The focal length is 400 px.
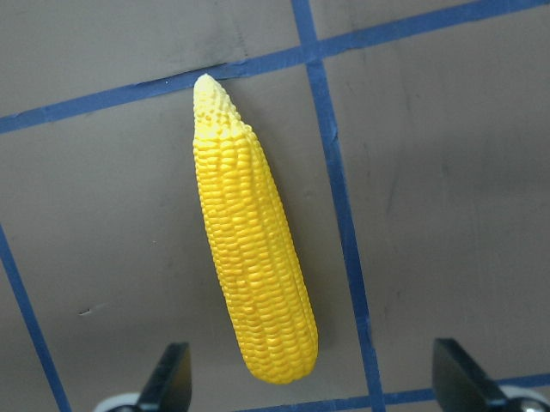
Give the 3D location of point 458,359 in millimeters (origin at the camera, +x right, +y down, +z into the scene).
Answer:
(58, 50, 127)

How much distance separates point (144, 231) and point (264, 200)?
9.8 centimetres

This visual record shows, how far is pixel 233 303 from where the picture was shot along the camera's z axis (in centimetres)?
22.9

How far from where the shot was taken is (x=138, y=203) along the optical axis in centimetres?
26.5

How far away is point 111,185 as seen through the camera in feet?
0.86

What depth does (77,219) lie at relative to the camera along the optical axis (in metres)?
0.27

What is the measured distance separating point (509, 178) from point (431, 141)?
0.171 ft

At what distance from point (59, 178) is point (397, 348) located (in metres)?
0.26

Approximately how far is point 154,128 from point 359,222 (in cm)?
14.4

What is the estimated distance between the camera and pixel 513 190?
0.24 meters

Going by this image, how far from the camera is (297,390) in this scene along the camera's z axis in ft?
0.94

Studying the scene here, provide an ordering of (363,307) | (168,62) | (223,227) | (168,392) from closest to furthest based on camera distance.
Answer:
(168,392), (223,227), (168,62), (363,307)

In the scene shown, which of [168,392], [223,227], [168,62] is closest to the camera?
[168,392]

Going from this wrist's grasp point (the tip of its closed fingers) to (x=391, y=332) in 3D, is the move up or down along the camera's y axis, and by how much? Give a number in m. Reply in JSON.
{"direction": "down", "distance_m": 0.028}

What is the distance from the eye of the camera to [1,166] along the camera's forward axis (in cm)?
26.7

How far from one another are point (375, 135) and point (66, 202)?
20.8cm

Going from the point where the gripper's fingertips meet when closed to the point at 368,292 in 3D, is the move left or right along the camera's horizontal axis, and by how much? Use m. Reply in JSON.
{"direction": "right", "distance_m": 0.048}

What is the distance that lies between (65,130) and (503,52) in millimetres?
270

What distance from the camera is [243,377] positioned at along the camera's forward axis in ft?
0.95

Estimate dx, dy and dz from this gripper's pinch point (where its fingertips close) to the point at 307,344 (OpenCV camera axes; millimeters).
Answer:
(5, 24, 73)

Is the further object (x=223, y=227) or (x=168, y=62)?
(x=168, y=62)

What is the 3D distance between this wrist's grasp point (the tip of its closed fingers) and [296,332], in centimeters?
7.2

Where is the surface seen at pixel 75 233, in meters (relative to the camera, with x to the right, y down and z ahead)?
(-0.140, 0.019, 0.273)

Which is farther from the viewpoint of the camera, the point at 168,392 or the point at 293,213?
the point at 293,213

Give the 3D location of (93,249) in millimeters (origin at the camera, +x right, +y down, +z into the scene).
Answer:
(-128, 31, 275)

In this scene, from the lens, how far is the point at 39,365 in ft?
0.99

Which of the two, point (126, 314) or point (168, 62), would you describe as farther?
point (126, 314)
